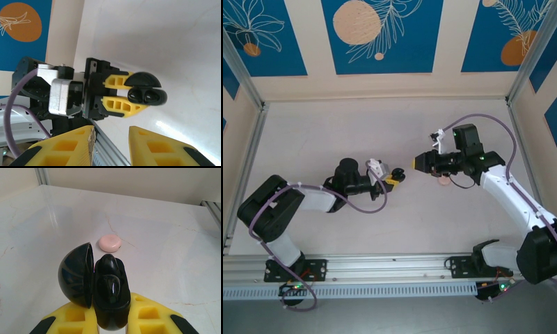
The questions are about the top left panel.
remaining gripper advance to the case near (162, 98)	6.1 cm.
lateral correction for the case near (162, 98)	5.8 cm to the right.
